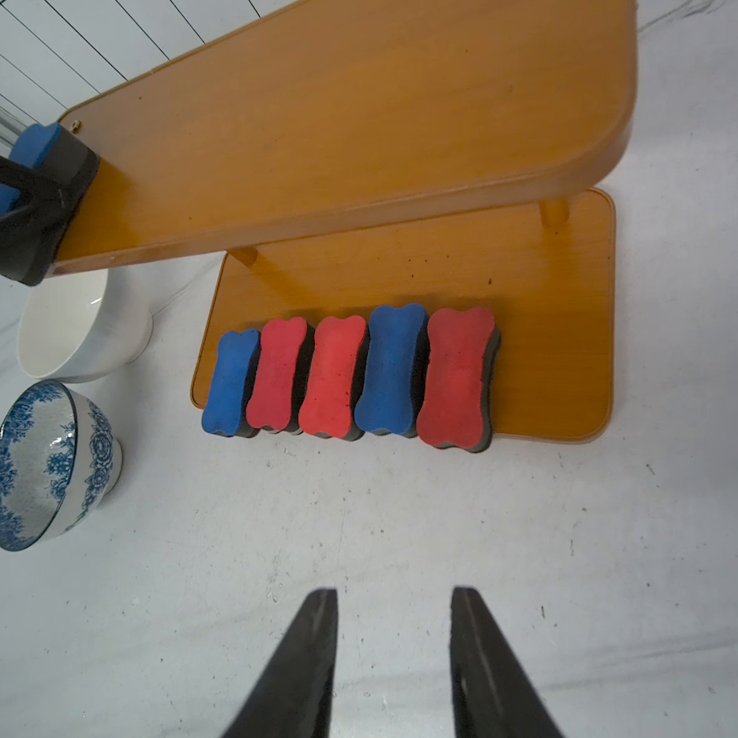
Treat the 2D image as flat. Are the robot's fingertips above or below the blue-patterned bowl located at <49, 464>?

Below.

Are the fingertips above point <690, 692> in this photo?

Yes.

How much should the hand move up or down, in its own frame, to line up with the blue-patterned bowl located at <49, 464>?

143 millimeters down.

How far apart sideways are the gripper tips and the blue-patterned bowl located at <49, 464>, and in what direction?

304 millimeters to the left.

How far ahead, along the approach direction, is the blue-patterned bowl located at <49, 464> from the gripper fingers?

231 millimeters.

